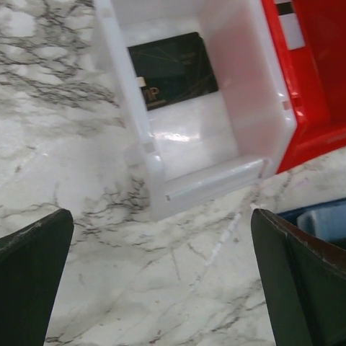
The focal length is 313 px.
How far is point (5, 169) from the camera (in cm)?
24.5
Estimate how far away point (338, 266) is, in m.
0.08
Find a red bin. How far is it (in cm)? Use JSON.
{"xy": [338, 72], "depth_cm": 32.0}
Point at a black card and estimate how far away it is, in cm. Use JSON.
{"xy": [172, 68], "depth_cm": 28.6}
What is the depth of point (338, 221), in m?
0.34
